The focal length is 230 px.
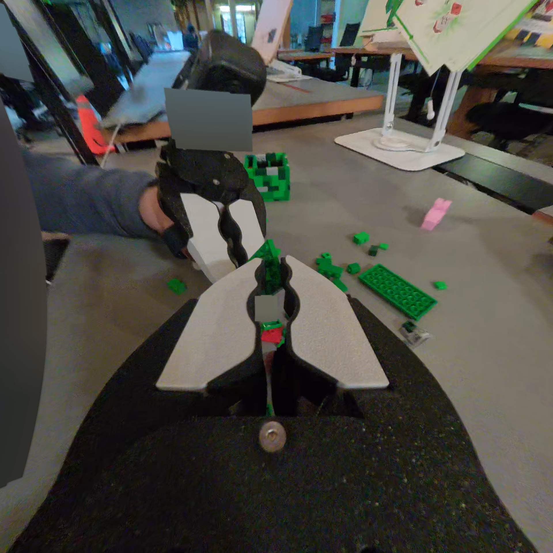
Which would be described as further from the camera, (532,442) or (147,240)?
(147,240)

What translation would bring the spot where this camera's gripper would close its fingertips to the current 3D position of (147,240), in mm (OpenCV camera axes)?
(-167, -37, 157)

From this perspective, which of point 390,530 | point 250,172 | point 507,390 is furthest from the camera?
point 250,172

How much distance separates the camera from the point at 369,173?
411mm

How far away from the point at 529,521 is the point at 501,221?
1.014 ft

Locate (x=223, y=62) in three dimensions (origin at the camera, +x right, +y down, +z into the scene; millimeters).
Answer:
(-33, -132, 143)

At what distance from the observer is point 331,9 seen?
495.6 cm

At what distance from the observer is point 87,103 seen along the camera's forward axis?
2.466 metres

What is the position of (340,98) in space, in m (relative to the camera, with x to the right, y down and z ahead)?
(0.180, -0.502, 0.654)

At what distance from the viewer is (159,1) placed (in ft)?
13.916

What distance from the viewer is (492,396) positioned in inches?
6.28

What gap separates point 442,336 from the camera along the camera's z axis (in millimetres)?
191

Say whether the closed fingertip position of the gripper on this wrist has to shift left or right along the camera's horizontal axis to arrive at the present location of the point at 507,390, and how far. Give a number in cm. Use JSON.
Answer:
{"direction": "right", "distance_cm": 16.2}

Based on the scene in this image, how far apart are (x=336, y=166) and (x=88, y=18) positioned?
6.568 metres

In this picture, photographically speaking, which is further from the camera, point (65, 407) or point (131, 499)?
point (65, 407)

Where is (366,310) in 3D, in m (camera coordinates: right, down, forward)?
(0.034, 0.013, 0.089)

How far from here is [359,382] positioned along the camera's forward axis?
6.4 centimetres

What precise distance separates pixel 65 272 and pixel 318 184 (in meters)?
0.368

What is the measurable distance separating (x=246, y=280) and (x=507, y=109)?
8.298ft

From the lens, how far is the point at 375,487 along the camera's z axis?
0.140 ft

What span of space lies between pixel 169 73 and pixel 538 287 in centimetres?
184.8

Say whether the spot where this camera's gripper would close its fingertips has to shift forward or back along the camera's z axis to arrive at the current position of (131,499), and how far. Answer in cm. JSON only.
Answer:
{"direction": "back", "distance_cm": 10.3}

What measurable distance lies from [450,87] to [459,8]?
10.7 cm

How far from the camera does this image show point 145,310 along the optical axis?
8.74 inches

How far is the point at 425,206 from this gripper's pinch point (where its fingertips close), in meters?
0.296

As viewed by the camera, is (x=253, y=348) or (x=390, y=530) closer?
(x=390, y=530)

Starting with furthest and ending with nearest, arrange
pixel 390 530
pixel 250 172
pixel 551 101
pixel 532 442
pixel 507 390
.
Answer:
1. pixel 551 101
2. pixel 250 172
3. pixel 507 390
4. pixel 532 442
5. pixel 390 530
